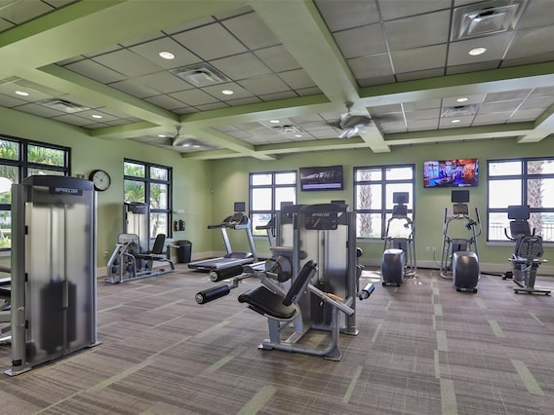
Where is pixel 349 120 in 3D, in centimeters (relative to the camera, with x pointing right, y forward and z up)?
(113, 511, 135)

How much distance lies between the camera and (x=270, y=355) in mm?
3131

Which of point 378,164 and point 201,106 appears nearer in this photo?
point 201,106

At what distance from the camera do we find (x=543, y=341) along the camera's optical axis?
3.34 metres

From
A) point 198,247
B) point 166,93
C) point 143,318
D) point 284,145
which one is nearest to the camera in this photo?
point 143,318

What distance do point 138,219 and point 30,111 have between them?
9.86ft

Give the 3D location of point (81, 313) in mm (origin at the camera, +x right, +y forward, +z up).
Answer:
(-1857, 3235, -1006)

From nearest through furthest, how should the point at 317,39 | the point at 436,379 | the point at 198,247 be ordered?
1. the point at 436,379
2. the point at 317,39
3. the point at 198,247

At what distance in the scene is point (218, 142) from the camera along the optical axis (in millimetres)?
7759

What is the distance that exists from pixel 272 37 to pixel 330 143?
488 cm

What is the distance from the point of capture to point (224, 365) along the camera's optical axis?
115 inches

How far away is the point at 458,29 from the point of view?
10.8 ft

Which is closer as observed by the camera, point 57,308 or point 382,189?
point 57,308

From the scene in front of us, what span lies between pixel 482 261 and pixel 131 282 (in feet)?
25.8

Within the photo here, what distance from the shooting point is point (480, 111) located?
230 inches

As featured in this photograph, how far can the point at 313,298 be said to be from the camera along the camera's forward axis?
3.83 meters

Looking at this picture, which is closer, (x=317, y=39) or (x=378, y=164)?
(x=317, y=39)

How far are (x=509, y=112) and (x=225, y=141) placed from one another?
5684mm

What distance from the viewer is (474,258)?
5.58 metres

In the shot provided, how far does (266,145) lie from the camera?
878cm

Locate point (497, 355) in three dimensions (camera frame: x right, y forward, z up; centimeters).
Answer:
(205, 303, -137)

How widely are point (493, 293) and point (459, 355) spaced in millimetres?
3103

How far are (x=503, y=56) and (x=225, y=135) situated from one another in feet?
17.8
